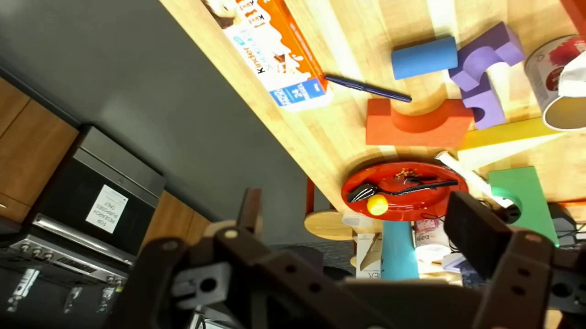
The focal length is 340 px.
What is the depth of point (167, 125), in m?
2.317
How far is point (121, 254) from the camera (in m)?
2.471
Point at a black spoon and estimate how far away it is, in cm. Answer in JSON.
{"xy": [421, 187], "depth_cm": 68.8}
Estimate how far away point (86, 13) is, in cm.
166.6
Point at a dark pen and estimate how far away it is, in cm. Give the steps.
Position in the image: (368, 88)
Edges: (325, 77), (411, 100)
Size in pixels = √((411 - 325)² + (100 - 77)²) = 89 px
Actual size ≈ 13.6 cm
Depth = focal length · actual size / size in pixels = 340 · 13.6 / 89 = 52.0 cm
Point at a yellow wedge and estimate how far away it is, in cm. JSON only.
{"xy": [504, 137], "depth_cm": 53.8}
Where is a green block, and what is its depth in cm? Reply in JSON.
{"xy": [524, 196], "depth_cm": 61.2}
